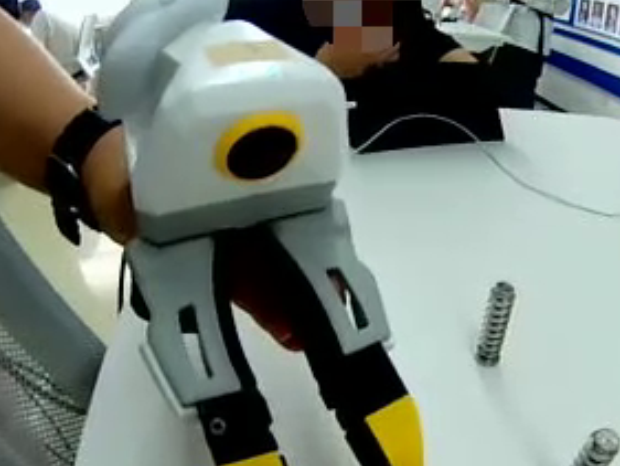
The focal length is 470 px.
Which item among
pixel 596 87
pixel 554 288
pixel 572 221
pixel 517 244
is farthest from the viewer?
pixel 596 87

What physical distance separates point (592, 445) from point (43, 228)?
7.918 feet

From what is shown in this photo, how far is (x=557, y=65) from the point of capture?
3363mm

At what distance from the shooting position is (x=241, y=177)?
0.144m

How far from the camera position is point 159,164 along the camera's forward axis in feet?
0.443

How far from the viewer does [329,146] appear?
0.151 metres

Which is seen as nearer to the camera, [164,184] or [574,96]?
[164,184]

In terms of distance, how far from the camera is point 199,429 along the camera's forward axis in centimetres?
23.9

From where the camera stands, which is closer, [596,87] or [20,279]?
[20,279]

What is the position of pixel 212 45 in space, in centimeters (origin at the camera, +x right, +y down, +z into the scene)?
(-3.1, -5.8, 13.4)

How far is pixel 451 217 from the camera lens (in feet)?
1.423

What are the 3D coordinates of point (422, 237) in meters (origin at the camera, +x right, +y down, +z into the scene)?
(0.099, 0.003, 0.402)

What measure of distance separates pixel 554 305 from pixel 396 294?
0.123m

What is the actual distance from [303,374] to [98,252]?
1810mm

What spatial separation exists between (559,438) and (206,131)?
0.236 metres

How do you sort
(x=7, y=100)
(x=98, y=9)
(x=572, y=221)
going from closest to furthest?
1. (x=7, y=100)
2. (x=572, y=221)
3. (x=98, y=9)

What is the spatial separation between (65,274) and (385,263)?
1.716 m

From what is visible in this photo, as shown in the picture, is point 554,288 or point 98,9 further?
point 98,9

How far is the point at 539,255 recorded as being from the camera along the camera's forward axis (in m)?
0.372

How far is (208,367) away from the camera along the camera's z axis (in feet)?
0.480

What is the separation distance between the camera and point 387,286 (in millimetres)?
346

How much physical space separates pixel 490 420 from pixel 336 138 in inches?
7.23

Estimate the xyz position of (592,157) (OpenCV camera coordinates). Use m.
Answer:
(0.403, -0.119, 0.580)
